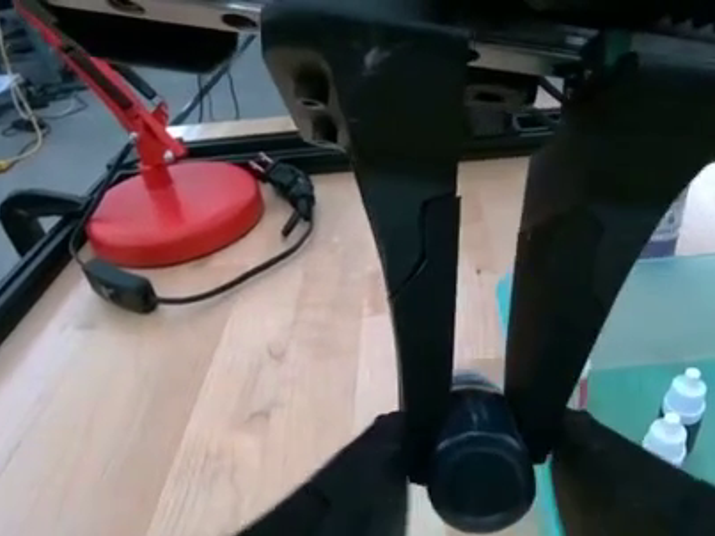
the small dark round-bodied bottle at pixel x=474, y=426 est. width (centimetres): 1.7
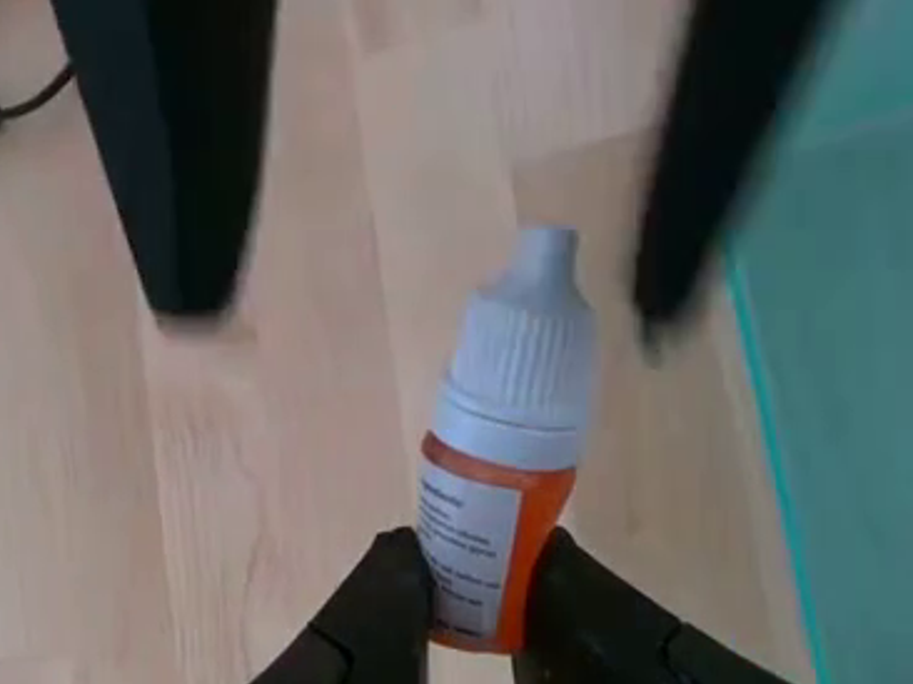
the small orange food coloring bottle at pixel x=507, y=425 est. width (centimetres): 1.7
